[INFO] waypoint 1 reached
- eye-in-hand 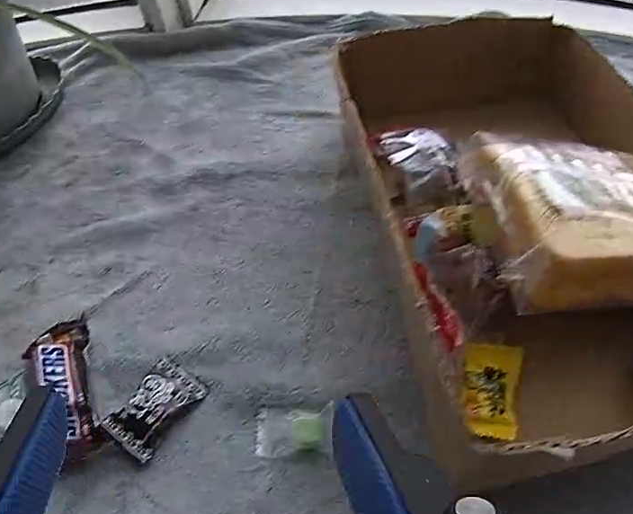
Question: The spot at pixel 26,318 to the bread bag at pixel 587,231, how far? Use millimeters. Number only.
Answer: 289

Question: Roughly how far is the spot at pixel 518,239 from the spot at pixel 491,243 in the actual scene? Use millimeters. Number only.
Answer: 25

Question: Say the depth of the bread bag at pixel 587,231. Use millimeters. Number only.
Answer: 207

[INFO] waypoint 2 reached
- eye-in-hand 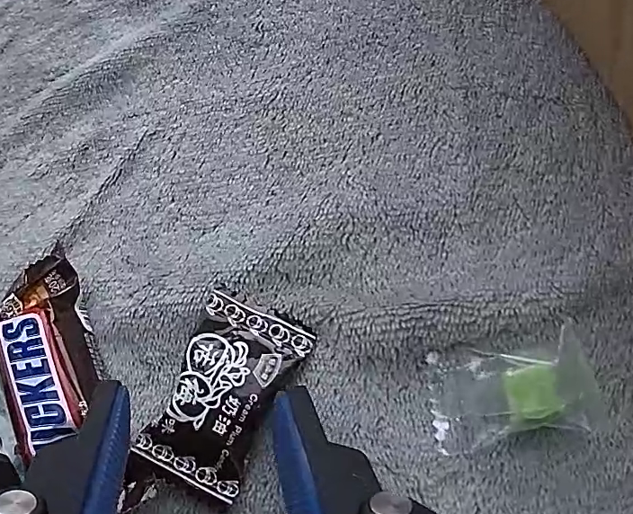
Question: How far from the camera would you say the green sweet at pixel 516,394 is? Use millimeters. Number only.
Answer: 110

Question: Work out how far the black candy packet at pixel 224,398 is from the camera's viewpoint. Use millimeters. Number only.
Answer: 124

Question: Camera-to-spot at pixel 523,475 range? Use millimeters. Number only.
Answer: 110

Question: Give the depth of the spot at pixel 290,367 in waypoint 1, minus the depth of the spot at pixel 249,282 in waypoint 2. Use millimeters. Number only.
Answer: 117

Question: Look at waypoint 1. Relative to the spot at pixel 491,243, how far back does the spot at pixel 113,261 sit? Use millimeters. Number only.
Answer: 66

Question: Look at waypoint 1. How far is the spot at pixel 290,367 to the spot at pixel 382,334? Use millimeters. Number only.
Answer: 47

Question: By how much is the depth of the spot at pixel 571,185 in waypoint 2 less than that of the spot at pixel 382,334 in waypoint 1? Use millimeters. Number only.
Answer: 137

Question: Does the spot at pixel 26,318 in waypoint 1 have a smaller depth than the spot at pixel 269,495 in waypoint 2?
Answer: no

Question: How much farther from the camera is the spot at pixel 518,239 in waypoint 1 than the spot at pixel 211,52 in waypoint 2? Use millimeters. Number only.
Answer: 45

